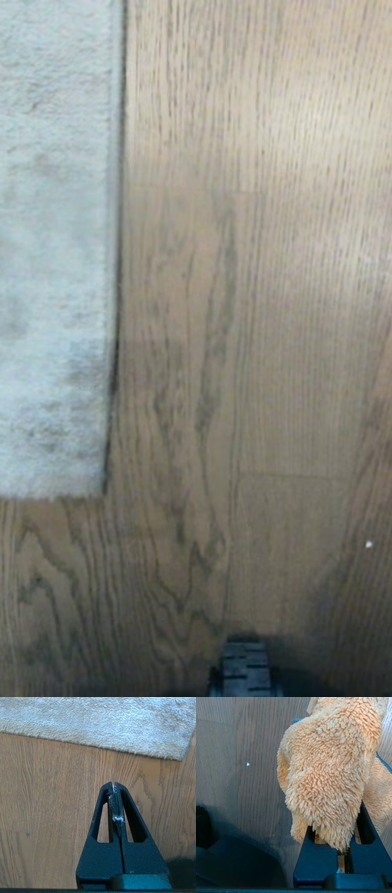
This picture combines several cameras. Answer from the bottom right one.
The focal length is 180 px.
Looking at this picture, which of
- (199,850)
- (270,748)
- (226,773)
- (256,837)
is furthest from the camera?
(256,837)

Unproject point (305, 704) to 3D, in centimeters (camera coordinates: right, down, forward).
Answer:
(2.3, -18.9, 36.5)

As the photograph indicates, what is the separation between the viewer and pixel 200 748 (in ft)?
1.464

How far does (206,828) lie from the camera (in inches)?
20.51

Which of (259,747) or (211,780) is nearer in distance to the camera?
(259,747)

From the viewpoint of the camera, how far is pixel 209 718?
0.411 m

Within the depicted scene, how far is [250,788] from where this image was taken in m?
0.474

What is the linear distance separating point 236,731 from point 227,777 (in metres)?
0.118

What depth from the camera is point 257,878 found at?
0.430 m

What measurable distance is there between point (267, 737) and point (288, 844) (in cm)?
31.5

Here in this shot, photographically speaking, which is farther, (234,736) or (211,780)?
(211,780)

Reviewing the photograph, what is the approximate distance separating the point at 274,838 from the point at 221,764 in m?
0.248

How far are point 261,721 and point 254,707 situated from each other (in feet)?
0.096

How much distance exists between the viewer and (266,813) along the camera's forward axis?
0.503 m

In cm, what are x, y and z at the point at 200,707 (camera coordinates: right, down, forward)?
(-19.9, -18.6, 40.4)

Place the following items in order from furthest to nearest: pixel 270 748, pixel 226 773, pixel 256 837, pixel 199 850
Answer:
pixel 256 837
pixel 226 773
pixel 270 748
pixel 199 850

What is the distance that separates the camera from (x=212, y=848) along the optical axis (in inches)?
16.87

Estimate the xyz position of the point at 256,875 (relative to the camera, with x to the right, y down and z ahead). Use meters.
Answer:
(-0.089, 0.191, 0.431)

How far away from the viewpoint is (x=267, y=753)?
42.6 cm

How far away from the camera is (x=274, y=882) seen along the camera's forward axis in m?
0.473

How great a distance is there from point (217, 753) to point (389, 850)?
541 mm

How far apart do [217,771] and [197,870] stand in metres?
0.243
